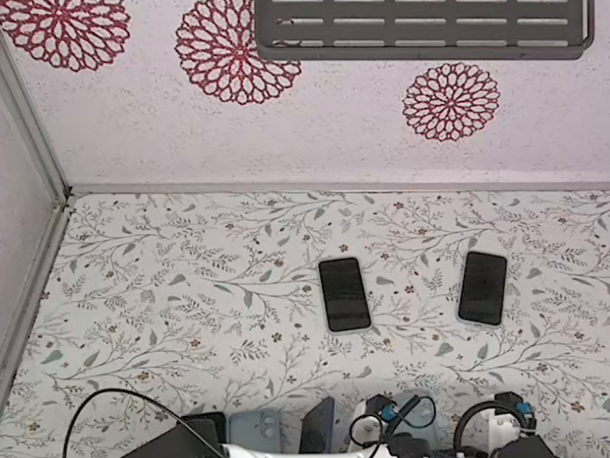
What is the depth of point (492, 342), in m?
1.026
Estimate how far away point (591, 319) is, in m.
1.060
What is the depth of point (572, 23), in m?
0.950
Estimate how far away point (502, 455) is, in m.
0.707
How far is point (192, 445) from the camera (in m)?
0.467
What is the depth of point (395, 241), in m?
1.158
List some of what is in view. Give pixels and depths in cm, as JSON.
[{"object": "black phone", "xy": [345, 300], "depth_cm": 106.9}]
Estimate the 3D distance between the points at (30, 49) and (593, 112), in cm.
96.0
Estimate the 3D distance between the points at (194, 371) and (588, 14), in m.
0.778
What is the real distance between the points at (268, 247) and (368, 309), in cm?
22.0
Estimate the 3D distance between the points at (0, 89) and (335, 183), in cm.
60.4
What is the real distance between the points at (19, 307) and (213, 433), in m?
0.791
